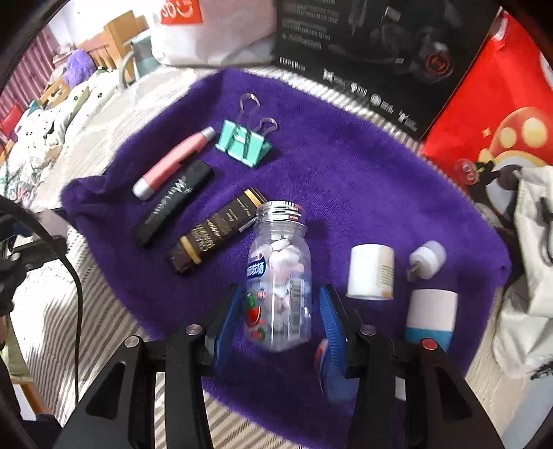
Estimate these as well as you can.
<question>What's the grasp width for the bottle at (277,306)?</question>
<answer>The estimated width of the bottle at (277,306) is 3.4 cm.</answer>
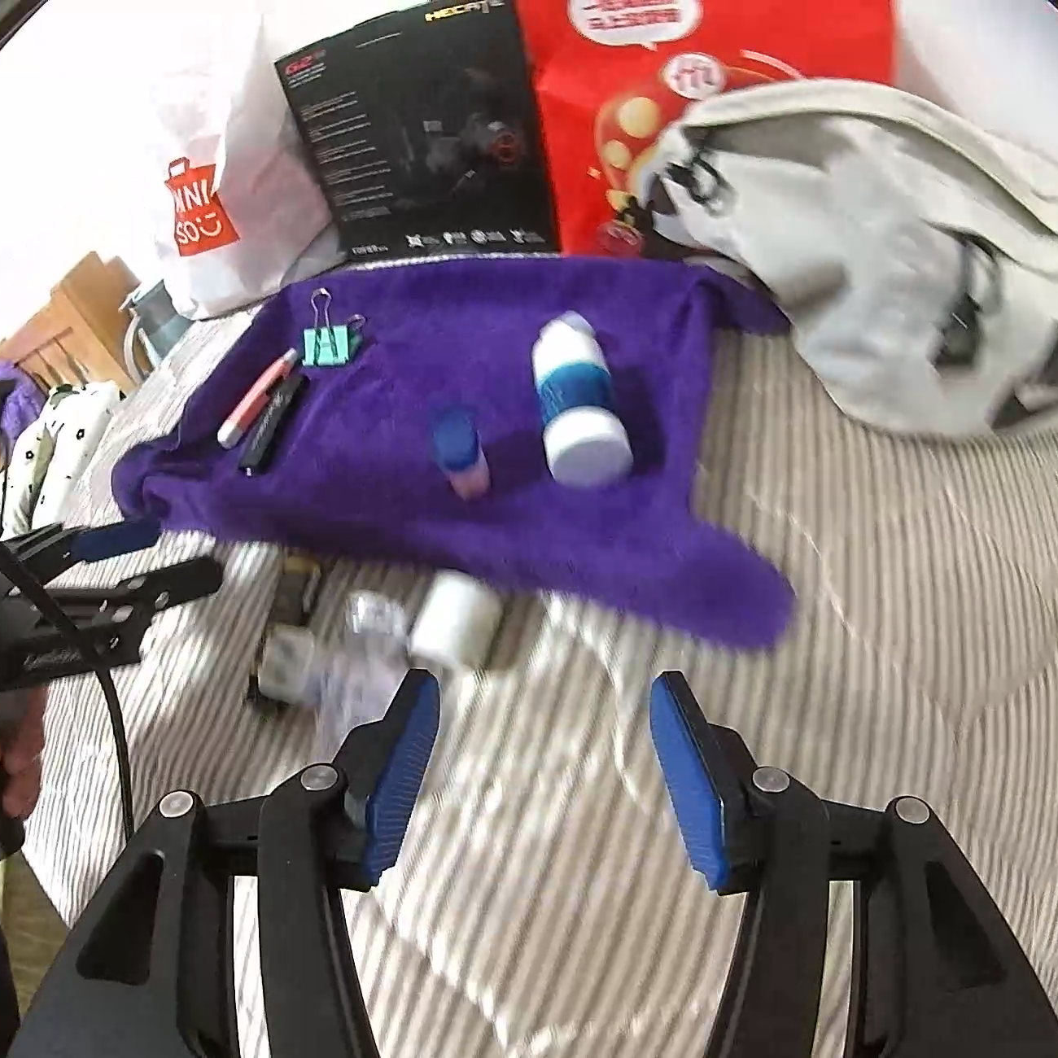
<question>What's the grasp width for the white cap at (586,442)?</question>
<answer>The estimated width of the white cap at (586,442) is 3.5 cm.</answer>
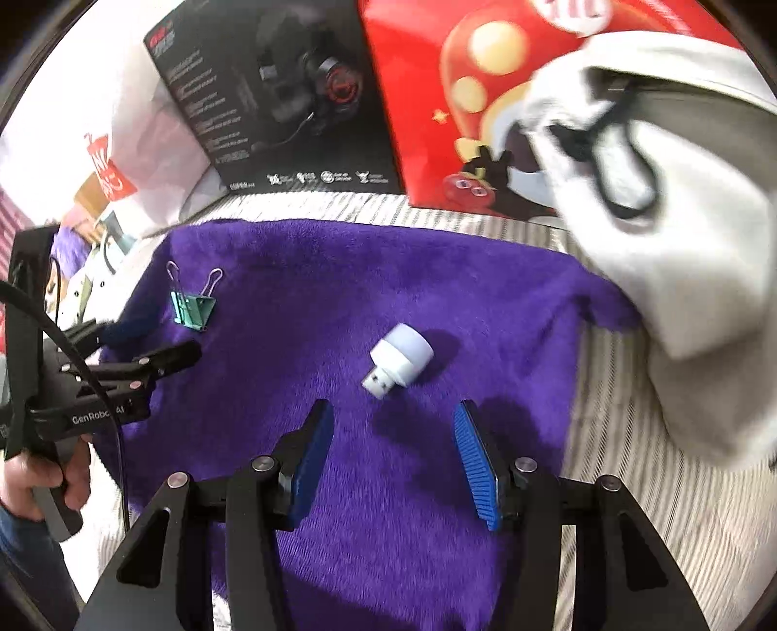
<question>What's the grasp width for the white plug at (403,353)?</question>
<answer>The estimated width of the white plug at (403,353) is 2.4 cm.</answer>
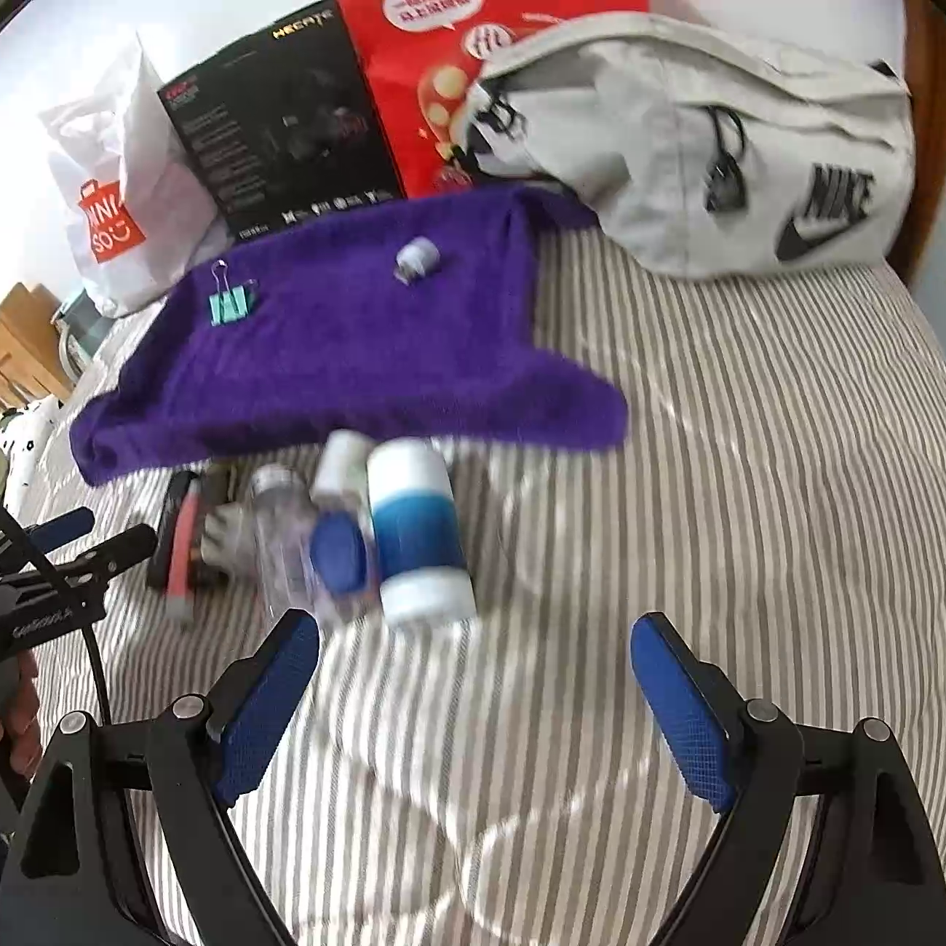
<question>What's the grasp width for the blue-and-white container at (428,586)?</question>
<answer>The estimated width of the blue-and-white container at (428,586) is 3.3 cm.</answer>
